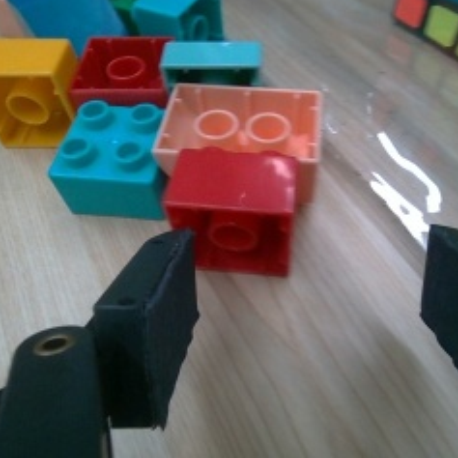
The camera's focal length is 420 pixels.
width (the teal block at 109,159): 0.03m
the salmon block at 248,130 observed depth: 0.13m
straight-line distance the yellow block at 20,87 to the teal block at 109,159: 0.04m
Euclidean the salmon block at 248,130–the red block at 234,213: 0.03m
